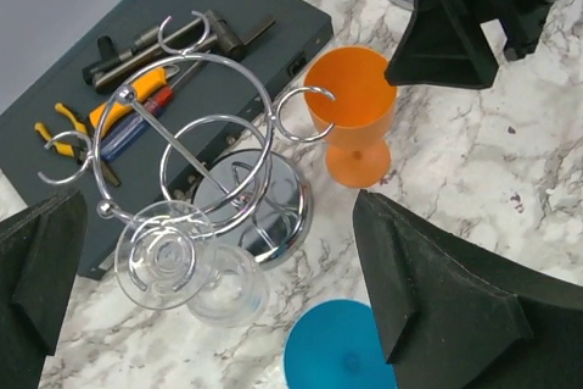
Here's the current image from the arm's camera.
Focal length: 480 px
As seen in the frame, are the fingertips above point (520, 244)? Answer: yes
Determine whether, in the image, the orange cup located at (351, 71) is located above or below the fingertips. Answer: above
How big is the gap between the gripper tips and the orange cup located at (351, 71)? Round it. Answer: 34 cm
